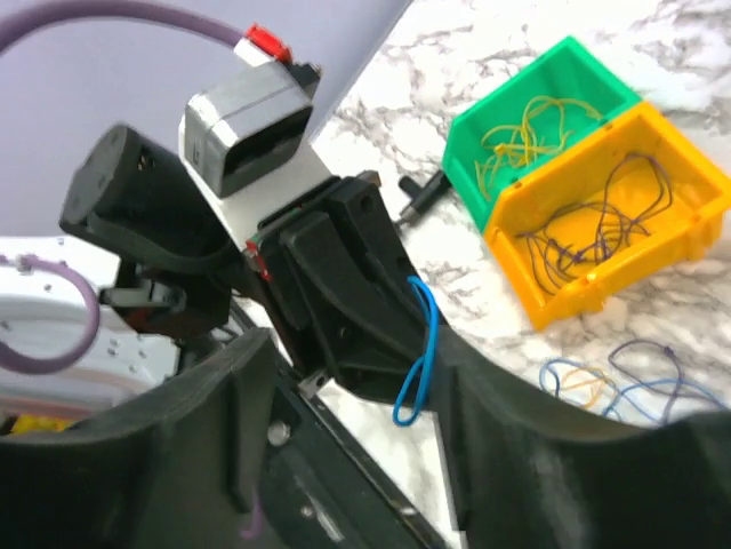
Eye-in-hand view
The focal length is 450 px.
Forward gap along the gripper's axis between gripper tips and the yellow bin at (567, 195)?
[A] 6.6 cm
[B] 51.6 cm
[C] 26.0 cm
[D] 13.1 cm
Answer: C
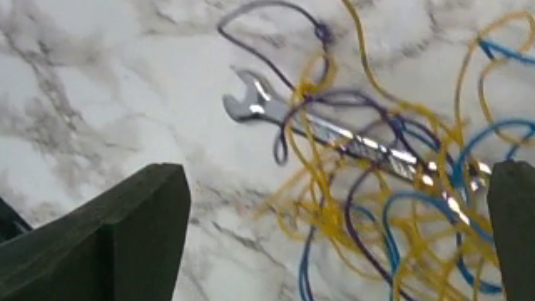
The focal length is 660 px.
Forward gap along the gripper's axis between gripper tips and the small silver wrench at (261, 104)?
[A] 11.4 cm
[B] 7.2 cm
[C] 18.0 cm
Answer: A
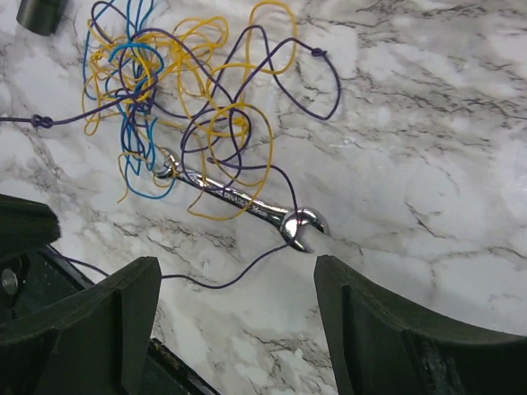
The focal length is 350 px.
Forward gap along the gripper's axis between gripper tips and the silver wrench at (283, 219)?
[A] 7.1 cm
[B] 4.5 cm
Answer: A
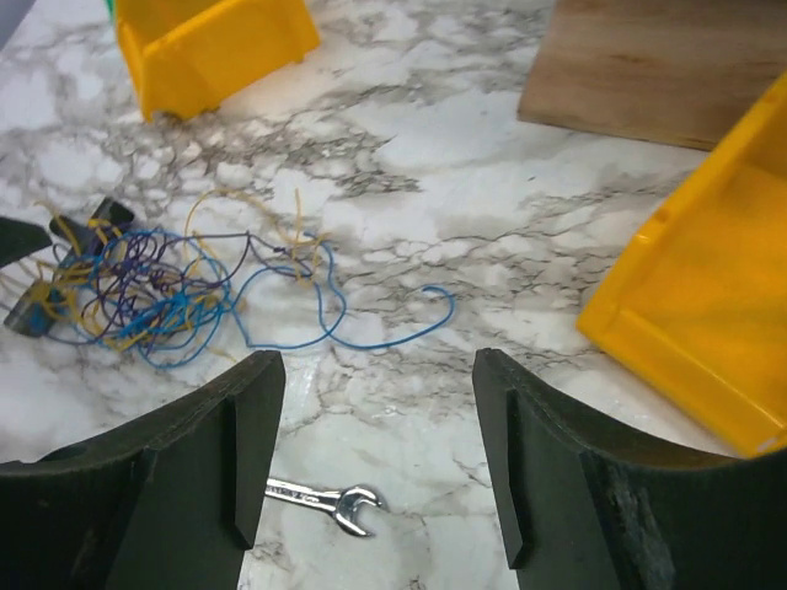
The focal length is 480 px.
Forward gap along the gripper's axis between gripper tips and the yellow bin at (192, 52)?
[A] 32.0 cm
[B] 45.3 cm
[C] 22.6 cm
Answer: A
